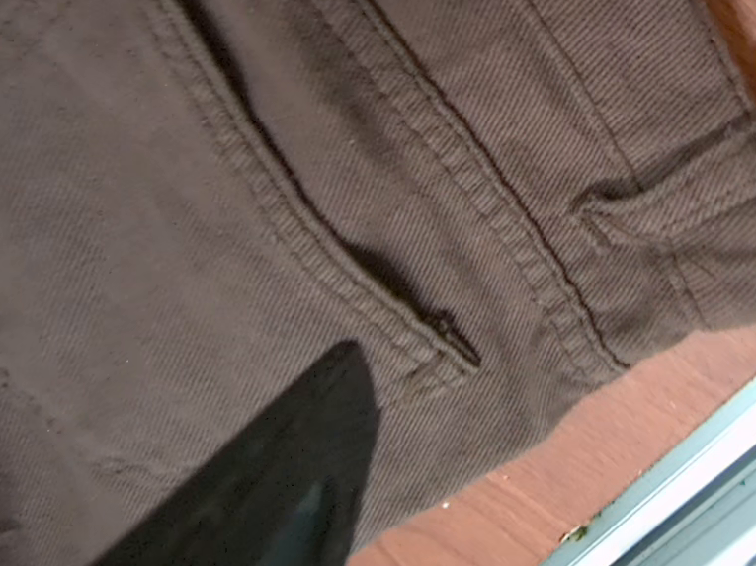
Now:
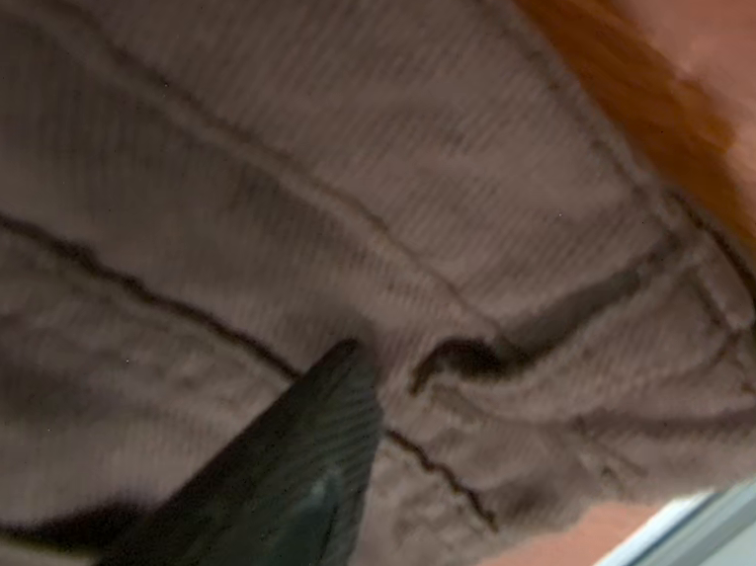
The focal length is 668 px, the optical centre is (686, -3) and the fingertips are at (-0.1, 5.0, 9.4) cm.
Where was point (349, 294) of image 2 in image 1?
[550, 128]
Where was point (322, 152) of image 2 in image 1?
[563, 21]
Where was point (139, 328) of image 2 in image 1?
[437, 122]
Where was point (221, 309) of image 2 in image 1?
[479, 123]
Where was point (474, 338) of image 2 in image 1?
[616, 178]
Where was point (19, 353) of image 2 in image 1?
[380, 118]
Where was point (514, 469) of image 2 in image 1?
[622, 299]
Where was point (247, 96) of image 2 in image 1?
out of view
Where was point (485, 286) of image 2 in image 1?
[631, 132]
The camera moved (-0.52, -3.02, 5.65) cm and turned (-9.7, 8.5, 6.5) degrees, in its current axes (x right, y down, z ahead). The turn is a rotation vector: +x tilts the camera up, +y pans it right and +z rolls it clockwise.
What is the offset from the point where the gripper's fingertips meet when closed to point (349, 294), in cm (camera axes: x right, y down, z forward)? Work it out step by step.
Match in image 1: (550, 128)
Lens distortion: small
Corrected for the turn = (550, 128) rotated by (9.7, -8.5, -6.5) degrees = (457, 37)
Parallax in y = 37 - 294 = -257 px
Pixels from centre = 37 - (-3) = 40 px
Depth = (focal length · move down - pixels from centre · move ahead) / parallax = (668 · (-3.02) - 40 · 5.65) / (-257) = (-2017.36 - 226) / (-257) = -2243.36 / (-257) = 8.7 cm
Right of the camera ≈ -4.4 cm
Down from the camera ≈ 3.7 cm
From the fingertips = (right, down, depth) - fingertips = (-4.4, 3.7, 8.7) - (-0.1, 5.0, 9.4) = (-4.3, -1.3, -0.7) cm
Would the fingertips close on that exact spot? maybe
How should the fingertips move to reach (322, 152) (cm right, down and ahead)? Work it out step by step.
Match in image 1: (563, 21)
Lens distortion: small
Corrected for the turn = (563, 21) rotated by (9.7, -8.5, -6.5) degrees = (453, -74)
Parallax in y = -74 - 152 = -226 px
Pixels from centre = -74 - (-3) = -71 px
Depth = (focal length · move down - pixels from centre · move ahead) / parallax = (668 · (-3.02) - (-71) · 5.65) / (-226) = (-2017.36 - (-401.15)) / (-226) = -1616.21 / (-226) = 7.2 cm
Right of the camera = (x - centre x) · depth / focal length = (322 - 686) · 7.2 / 668 = -3.9 cm
Down from the camera = (y - centre y) · depth / focal length = (152 - (-3)) · 7.2 / 668 = 1.7 cm
From the fingertips = (right, down, depth) - fingertips = (-3.9, 1.7, 7.2) - (-0.1, 5.0, 9.4) = (-3.8, -3.3, -2.2) cm
Would the fingertips close on that exact spot? no
